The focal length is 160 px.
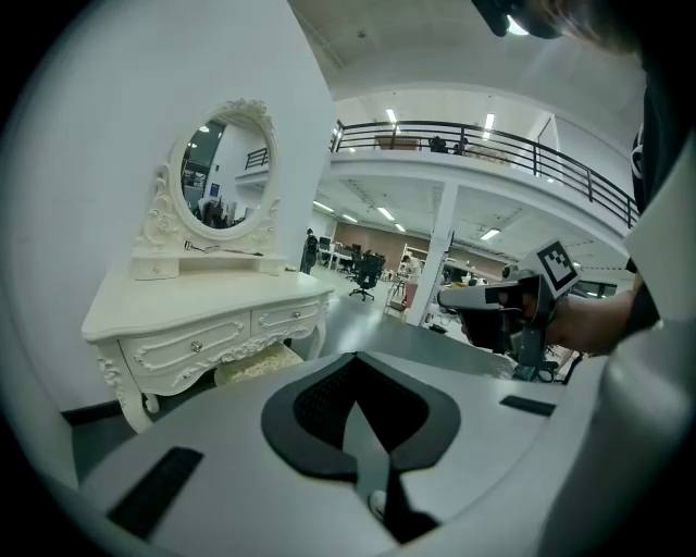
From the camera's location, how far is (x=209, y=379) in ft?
2.44

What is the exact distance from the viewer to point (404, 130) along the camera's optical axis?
7.929 feet

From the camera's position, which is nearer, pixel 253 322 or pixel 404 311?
pixel 253 322

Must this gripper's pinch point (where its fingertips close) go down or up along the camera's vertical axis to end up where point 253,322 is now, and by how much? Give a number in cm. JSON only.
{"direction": "down", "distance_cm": 11.2}

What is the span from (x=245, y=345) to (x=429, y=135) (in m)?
3.84

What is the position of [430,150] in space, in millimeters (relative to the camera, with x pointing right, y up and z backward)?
(1450, 2262, -2353)

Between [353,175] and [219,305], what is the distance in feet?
10.49

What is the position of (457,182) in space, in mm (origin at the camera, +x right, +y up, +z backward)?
(1633, 1426, -2025)

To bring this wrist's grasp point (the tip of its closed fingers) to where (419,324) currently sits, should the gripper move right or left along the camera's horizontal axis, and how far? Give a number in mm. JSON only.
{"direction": "right", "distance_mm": 1168}

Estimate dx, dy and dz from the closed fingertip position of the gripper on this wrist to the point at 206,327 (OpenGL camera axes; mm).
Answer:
(-406, -91, -248)

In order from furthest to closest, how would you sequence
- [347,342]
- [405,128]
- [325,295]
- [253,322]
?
[405,128] → [347,342] → [325,295] → [253,322]

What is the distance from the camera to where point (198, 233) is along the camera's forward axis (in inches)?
20.91

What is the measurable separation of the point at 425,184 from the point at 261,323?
3090 mm

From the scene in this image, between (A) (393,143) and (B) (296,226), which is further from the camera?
(A) (393,143)

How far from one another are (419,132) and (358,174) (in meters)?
1.47

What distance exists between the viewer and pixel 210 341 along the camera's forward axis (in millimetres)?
376

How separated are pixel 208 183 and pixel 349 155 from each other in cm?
295.9

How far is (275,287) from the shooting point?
660mm

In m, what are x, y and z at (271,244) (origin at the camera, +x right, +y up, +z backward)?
(-0.454, 0.185, -0.889)

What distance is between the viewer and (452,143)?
85.19 inches

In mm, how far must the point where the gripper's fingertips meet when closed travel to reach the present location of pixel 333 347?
1601

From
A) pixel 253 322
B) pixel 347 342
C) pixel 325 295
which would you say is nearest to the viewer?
pixel 253 322

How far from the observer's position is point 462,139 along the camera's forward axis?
2032 millimetres

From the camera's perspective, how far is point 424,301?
247.0 cm

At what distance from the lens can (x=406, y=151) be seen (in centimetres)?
225.4

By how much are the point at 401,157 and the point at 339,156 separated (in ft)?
4.03

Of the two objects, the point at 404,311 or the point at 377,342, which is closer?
the point at 377,342
